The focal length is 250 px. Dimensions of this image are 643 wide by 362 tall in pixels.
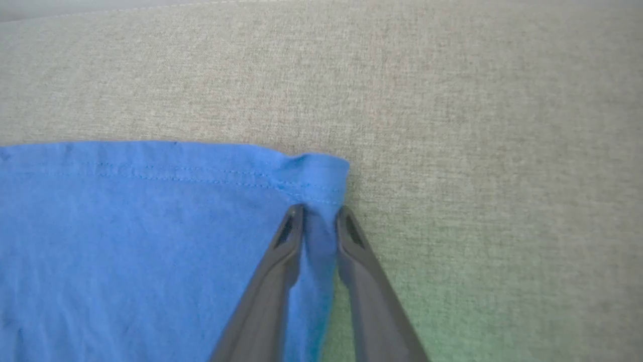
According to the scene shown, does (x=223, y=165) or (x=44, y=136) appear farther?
(x=44, y=136)

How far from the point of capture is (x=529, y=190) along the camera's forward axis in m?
0.109

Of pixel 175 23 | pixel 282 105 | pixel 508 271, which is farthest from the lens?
pixel 175 23

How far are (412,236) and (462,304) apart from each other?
0.033 metres

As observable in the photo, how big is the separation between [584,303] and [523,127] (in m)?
0.081

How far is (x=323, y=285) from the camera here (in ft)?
0.327

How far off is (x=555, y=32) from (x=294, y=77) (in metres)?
0.148

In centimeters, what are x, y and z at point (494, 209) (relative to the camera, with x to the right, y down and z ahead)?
(7.8, 1.3, 10.8)

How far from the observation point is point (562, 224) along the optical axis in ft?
0.343

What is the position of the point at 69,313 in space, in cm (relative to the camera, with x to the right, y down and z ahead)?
(-11.9, 6.3, 11.1)

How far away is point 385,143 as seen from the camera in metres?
0.119

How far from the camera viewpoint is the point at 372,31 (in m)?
0.138

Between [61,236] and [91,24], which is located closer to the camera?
[61,236]

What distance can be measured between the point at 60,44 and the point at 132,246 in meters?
0.169

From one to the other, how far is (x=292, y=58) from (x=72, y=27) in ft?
0.575

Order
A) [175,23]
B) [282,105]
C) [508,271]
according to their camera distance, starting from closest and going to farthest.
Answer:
[508,271], [282,105], [175,23]

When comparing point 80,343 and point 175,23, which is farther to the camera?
point 175,23

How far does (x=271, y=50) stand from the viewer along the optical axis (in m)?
0.141

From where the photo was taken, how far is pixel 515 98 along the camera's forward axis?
4.73 inches

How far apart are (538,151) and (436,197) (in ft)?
0.179

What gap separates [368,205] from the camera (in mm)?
113

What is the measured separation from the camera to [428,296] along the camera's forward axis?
10.3 centimetres

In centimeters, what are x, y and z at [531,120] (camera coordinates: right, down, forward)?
(10.3, -2.9, 11.7)
